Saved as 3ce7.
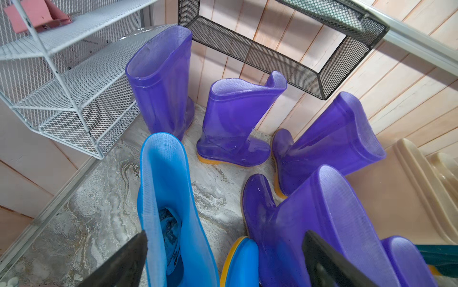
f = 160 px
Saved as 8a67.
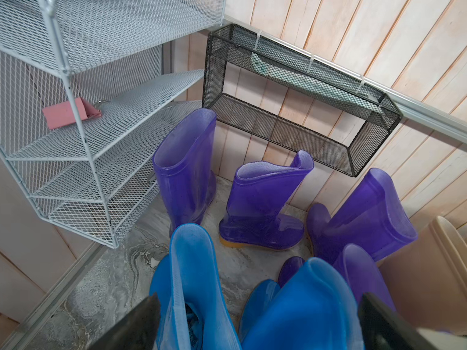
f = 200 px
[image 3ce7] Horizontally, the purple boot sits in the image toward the right.
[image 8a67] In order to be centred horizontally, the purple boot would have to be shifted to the left.
